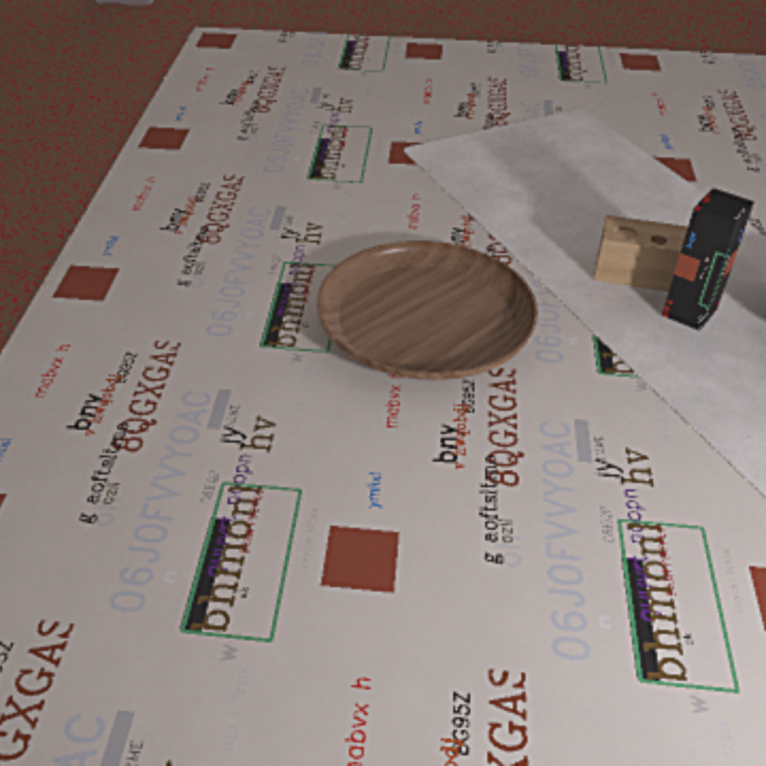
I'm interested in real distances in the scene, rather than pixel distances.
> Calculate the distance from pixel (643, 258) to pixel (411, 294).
0.199 meters
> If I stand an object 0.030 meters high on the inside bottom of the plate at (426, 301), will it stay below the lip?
no
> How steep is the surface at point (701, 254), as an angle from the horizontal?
90 degrees
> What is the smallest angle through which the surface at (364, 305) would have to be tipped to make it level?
0 degrees
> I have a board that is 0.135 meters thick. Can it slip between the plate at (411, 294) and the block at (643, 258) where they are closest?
no
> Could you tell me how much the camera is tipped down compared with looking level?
42 degrees
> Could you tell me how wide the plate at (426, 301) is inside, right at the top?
0.177 meters
